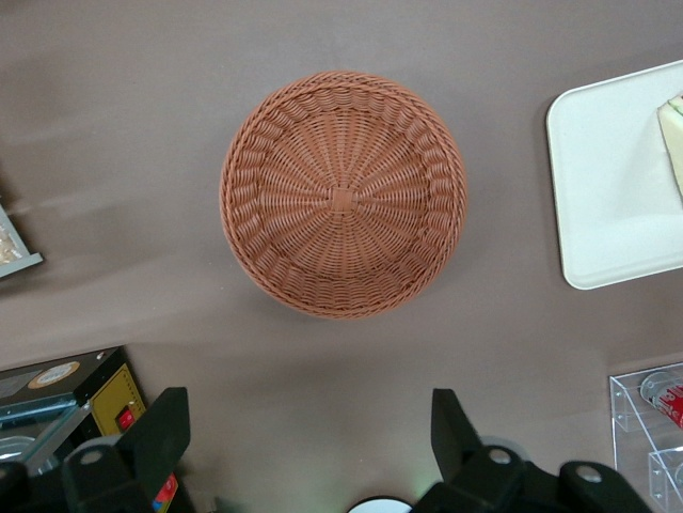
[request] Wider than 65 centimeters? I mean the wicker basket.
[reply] Nope.
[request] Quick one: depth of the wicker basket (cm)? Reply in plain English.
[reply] That's 52.6 centimeters.
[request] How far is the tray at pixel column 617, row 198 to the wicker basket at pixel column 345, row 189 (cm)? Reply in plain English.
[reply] They're about 35.9 centimeters apart.
